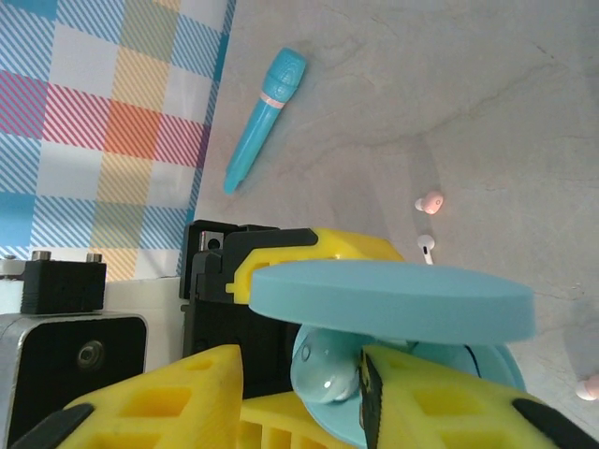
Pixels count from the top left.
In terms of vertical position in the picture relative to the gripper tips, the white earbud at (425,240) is further up.
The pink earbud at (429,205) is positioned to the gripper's right.
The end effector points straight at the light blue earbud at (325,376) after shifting 0.6 cm to the right and 0.5 cm down.
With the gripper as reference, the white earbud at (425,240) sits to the right.
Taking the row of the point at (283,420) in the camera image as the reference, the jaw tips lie above it.
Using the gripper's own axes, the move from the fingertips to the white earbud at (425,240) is 12.1 cm to the right, 9.4 cm down and 23.9 cm forward.
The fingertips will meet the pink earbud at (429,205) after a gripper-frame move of 12.2 cm to the right, 6.1 cm down and 24.7 cm forward.
